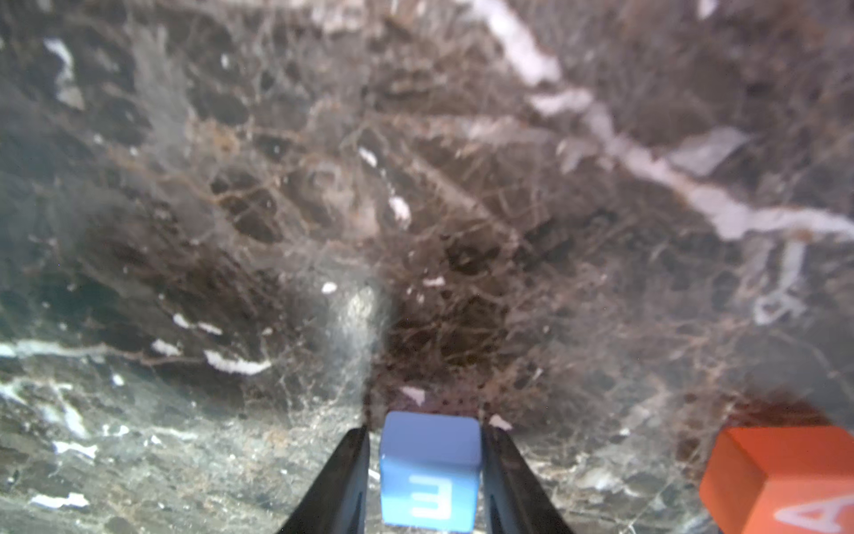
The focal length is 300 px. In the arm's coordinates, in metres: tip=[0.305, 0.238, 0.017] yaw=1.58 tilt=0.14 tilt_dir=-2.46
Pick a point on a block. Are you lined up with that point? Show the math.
Block: pixel (428, 446)
Going straight down, the gripper lands at: (425, 444)
Gap right in the image ≈ 0.001 m
Gap up in the image ≈ 0.009 m
Image right, in the arm's axes = (cos(yaw), sin(yaw)) = (cos(1.58), sin(1.58)) = (-0.009, 1.000)
Image up, in the arm's axes = (-sin(yaw), cos(yaw)) = (-1.000, -0.009)
Move = gap right * image right + gap up * image up = 0.001 * (-0.009, 1.000) + 0.009 * (-1.000, -0.009) = (-0.009, 0.001) m
New position = tip + move = (0.305, 0.238) + (-0.009, 0.001) = (0.296, 0.239) m
Distance to move = sqrt((-0.009)^2 + 0.001^2) = 0.009 m
Lined up (within 0.02 m)? 0.009 < 0.02, so yes
